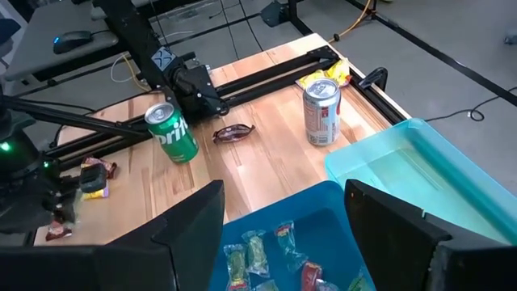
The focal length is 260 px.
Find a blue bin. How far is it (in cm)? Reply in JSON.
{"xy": [313, 207], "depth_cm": 42.5}
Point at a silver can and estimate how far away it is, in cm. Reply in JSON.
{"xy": [321, 93], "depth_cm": 43.5}
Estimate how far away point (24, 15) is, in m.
2.634
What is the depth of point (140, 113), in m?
0.681
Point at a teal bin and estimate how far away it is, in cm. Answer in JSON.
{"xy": [405, 161], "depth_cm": 46.6}
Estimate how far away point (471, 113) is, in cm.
155.2
